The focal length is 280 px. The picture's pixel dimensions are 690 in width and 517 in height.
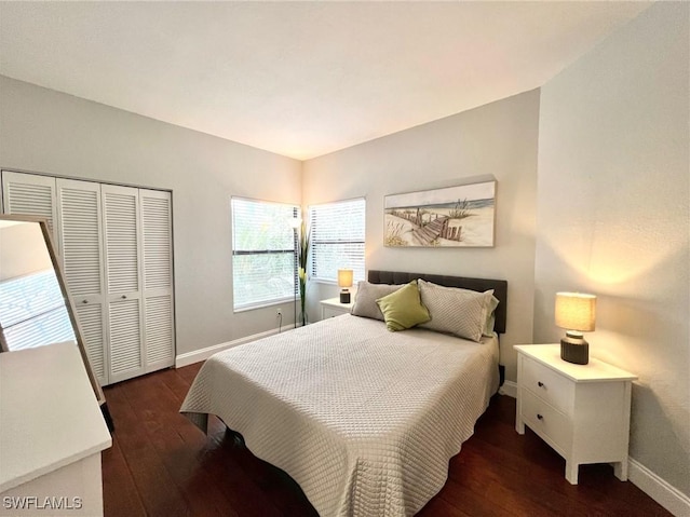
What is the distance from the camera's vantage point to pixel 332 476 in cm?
113

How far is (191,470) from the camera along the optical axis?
1.68 metres

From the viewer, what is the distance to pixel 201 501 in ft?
4.85

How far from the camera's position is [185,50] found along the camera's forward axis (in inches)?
71.0

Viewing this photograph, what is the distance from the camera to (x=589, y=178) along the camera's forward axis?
1.87m

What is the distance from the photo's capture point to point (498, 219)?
2.53 meters

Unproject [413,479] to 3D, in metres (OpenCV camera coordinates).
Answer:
(0.28, 0.92, 1.17)

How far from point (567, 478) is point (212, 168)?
12.9 ft

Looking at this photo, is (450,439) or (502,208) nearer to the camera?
(450,439)

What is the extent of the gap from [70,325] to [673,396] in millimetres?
3828

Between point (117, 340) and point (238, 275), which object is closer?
point (117, 340)

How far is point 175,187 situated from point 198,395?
84.5 inches

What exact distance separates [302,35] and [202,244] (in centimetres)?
237

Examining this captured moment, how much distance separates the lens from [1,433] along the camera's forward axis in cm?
75

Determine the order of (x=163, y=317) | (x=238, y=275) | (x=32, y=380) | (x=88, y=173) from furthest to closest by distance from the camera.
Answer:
(x=238, y=275), (x=163, y=317), (x=88, y=173), (x=32, y=380)

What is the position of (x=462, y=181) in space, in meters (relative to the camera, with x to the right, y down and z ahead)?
(1.13, -0.74, 2.72)

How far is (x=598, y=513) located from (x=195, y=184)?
3.97 meters

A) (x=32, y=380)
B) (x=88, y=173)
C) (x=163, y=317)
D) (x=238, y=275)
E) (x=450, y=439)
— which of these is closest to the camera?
(x=32, y=380)

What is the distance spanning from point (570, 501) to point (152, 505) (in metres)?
2.16

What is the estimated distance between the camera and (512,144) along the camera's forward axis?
242 cm

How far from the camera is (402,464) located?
1.12 m

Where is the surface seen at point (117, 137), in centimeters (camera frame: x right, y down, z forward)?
(-208, -110, 257)
